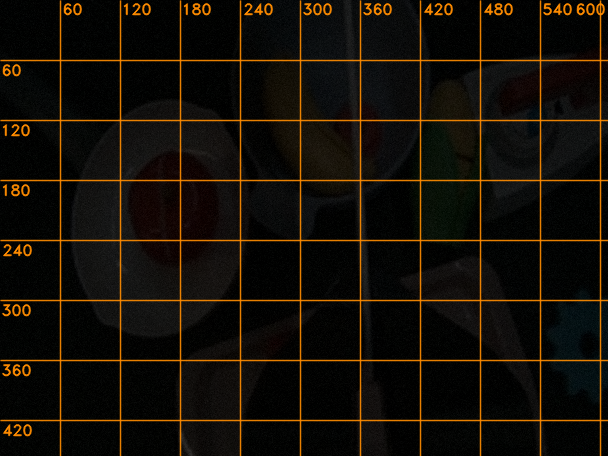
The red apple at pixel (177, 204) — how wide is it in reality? around 2.1 inches
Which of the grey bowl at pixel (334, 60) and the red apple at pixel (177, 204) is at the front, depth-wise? the red apple
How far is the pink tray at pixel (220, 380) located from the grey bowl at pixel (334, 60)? around 7.5 inches
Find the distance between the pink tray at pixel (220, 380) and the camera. around 11.3 inches
